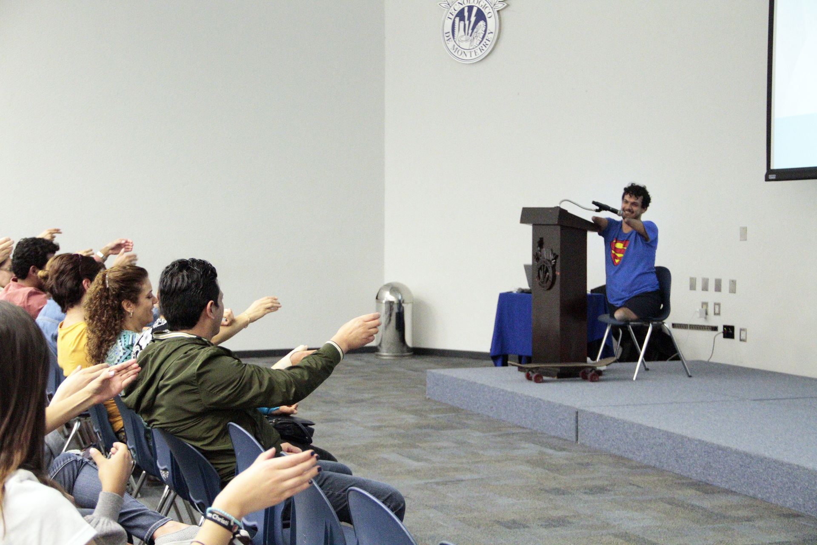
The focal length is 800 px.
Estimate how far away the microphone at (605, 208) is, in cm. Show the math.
Edges: (591, 203), (620, 213)
Physical size across the view ≈ 20.4 cm
Apparent size = √((620 − 591)² + (213 − 203)²) = 31 px
Depth = focal length × physical size / apparent size = 800 × 20.4 / 31 = 526.5 cm
